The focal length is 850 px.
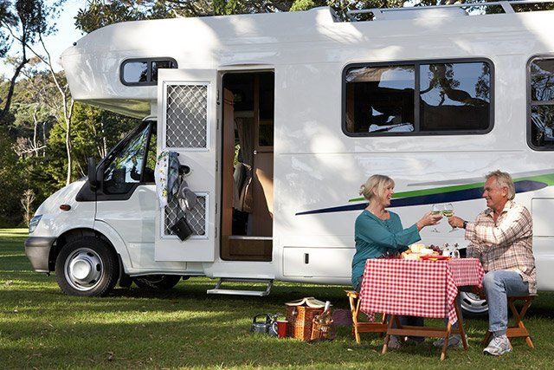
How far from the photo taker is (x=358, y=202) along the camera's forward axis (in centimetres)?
838

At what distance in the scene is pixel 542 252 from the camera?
7977mm

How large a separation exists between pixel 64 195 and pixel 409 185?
155 inches

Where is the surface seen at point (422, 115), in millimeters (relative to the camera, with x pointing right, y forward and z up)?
(1419, 8281, 674)

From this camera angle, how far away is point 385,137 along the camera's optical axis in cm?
836

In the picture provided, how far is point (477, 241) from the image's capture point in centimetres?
660

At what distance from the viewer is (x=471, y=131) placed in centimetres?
815

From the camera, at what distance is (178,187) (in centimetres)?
880

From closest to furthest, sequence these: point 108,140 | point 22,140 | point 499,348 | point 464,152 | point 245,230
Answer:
1. point 499,348
2. point 464,152
3. point 245,230
4. point 108,140
5. point 22,140

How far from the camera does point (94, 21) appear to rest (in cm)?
1725

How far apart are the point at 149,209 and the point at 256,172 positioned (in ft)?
5.24

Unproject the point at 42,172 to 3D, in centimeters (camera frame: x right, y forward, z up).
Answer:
(-1203, 4375, 62)

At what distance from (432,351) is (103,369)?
2517 millimetres

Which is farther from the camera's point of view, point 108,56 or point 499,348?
point 108,56

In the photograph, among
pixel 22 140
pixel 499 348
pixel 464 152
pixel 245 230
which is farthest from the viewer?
pixel 22 140

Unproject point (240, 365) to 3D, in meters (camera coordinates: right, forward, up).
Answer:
(-0.25, 5.88, -1.24)

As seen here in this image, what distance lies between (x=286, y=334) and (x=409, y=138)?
2416mm

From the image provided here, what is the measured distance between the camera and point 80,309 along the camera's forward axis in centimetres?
859

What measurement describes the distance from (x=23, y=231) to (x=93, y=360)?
30826 millimetres

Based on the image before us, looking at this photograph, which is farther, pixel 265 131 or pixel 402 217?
pixel 265 131

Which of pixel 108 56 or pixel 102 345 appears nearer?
pixel 102 345

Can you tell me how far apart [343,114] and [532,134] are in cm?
182

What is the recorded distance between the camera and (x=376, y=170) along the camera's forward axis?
834 cm
